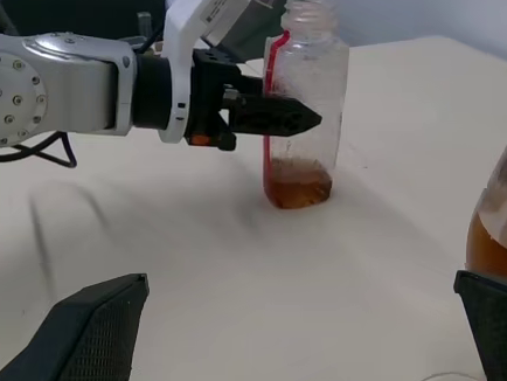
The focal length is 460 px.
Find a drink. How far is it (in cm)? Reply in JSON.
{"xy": [298, 182], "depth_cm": 38.0}
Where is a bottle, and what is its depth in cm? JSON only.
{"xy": [307, 57], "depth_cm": 31.4}
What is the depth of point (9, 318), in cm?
28.8
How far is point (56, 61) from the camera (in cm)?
27.0
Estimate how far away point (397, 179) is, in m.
0.43
